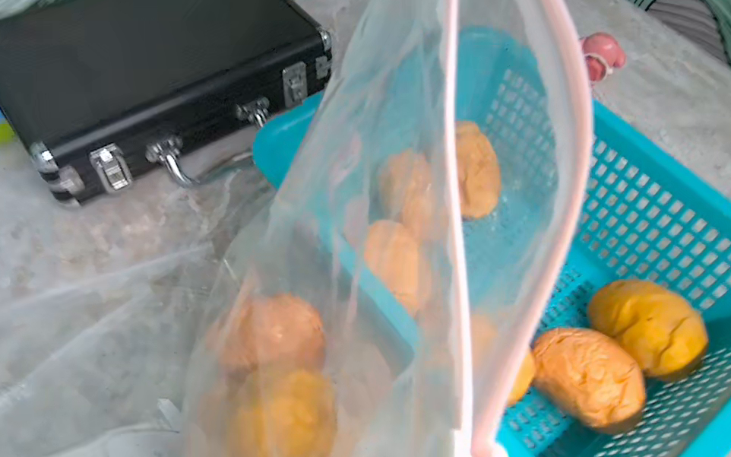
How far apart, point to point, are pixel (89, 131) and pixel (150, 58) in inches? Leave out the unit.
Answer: 3.8
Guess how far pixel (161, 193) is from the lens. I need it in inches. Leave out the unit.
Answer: 19.6
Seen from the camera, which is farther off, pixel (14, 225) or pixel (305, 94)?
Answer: pixel (305, 94)
